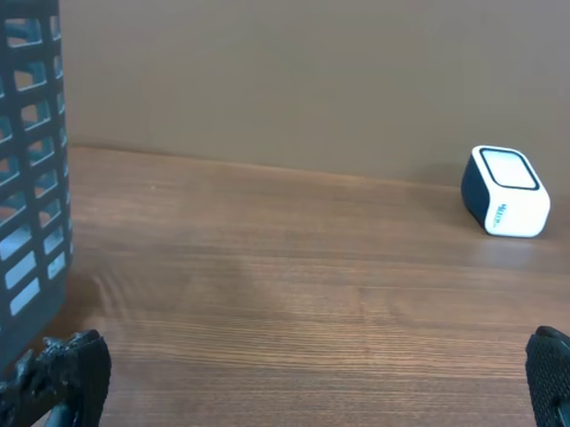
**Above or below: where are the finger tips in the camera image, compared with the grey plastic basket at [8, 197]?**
The finger tips appear below the grey plastic basket at [8, 197] in the camera image.

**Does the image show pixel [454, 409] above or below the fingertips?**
Pixel [454, 409] appears below the fingertips in the image.

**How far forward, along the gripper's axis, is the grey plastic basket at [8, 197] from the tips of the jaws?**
For the fingertips to be even with the grey plastic basket, the arm must advance 12.6 centimeters.

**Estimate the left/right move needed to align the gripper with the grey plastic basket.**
Lining my fingers up with the grey plastic basket takes a sideways move of 17.9 centimeters left.

